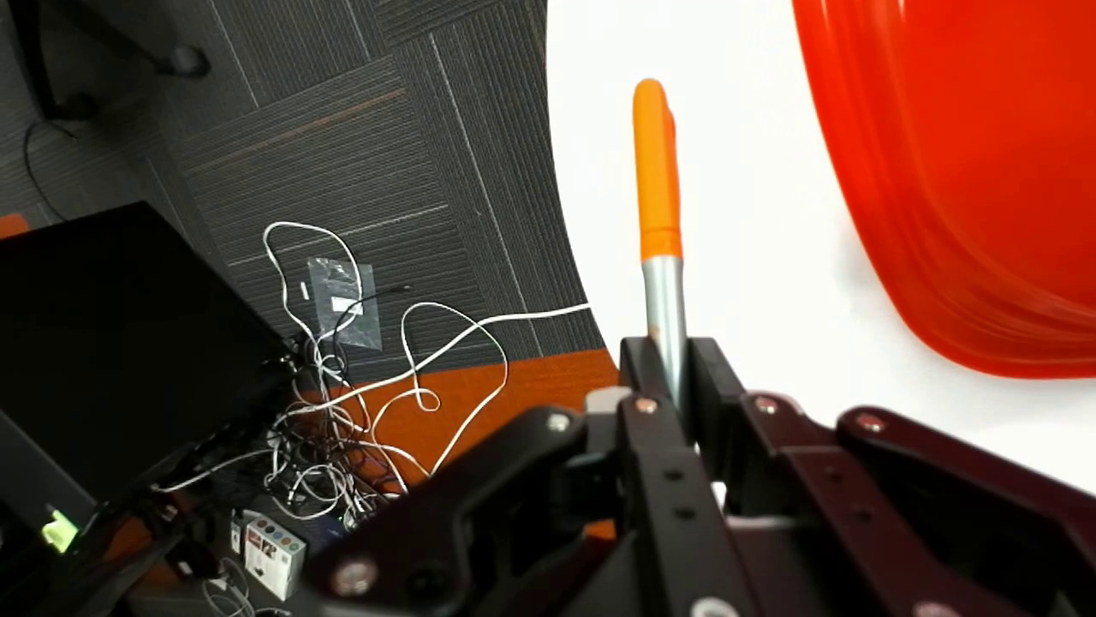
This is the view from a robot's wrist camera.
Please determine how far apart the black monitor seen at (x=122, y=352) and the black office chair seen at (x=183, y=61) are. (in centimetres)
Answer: 56.1 cm
